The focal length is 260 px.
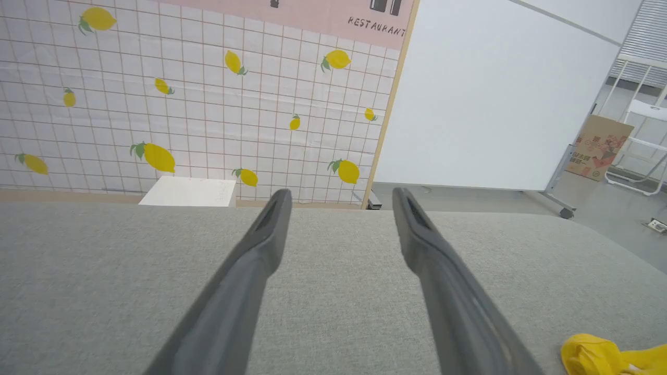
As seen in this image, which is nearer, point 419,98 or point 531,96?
point 419,98

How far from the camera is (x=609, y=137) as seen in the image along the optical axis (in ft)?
6.60

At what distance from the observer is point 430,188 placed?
1.29m

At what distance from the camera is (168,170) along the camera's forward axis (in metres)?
0.79

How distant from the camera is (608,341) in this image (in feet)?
0.69

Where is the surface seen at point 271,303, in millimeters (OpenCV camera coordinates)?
(-52, 108, 216)

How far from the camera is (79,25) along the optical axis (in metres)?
0.58

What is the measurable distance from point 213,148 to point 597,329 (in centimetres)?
87.6

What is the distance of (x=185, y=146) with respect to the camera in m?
0.77

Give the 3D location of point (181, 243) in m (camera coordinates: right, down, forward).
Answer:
(-0.161, 0.069, 0.267)

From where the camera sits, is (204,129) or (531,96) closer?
(204,129)

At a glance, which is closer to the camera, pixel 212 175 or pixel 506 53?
pixel 212 175

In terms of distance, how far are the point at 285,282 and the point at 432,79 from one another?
1022 millimetres

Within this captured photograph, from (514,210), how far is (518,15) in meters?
0.94

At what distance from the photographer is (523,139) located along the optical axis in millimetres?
1253

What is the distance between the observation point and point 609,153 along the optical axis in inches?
80.32

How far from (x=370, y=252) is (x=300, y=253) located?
83 millimetres

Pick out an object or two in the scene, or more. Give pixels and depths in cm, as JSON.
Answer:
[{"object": "white partition", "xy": [495, 104], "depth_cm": 112.6}, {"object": "lemon-print tiled wall", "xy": [197, 104], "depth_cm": 71.7}, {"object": "garment", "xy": [599, 356], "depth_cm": 20.1}, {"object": "cardboard box", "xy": [599, 148], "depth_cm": 206.8}]
